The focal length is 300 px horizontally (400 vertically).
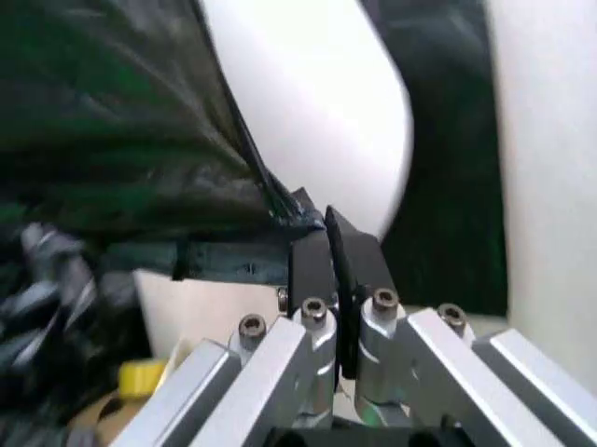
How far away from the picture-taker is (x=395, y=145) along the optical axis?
325mm

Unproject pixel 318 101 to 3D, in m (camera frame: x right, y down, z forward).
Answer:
(0.028, -0.112, 0.362)

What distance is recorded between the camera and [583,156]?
0.863 feet

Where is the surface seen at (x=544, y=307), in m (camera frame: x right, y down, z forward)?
(0.247, 0.060, 0.296)

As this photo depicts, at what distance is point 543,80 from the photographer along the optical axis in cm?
26.8

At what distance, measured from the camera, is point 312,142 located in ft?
1.224

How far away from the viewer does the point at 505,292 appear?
1.004 feet

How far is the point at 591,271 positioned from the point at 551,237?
37 millimetres

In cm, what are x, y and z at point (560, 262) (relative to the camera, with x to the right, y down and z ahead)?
(25.1, 2.5, 28.4)

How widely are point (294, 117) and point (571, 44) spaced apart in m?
0.267

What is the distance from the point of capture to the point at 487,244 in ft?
0.993

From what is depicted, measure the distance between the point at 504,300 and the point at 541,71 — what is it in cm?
16.6

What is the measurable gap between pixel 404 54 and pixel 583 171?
0.177m

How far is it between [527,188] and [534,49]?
0.094 metres

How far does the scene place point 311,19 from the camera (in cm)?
35.2

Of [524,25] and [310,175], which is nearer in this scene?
[524,25]

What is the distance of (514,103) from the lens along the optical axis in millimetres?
282

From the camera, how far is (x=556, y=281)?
0.288 m

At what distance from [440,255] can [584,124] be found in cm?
14.4
